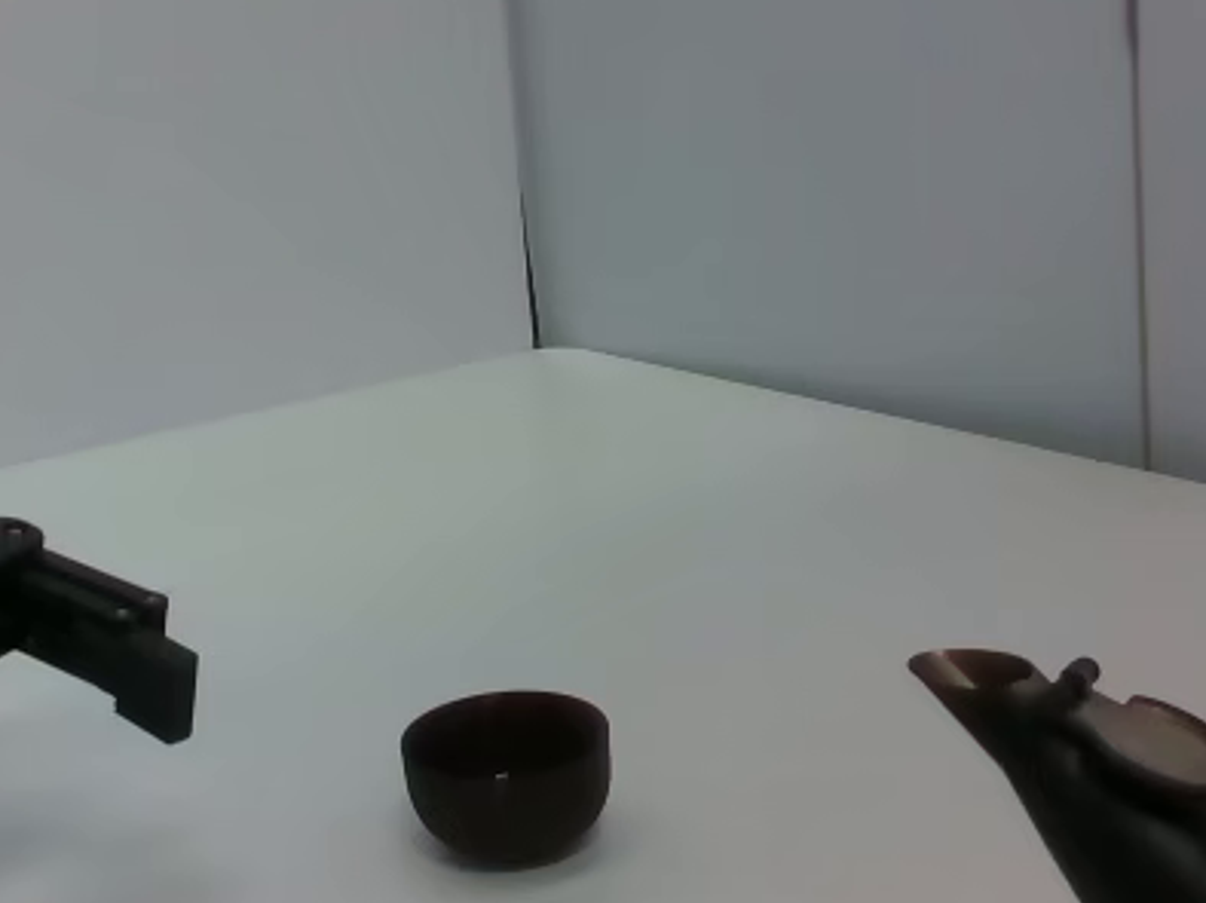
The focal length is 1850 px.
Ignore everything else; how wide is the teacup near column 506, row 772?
4.9 cm
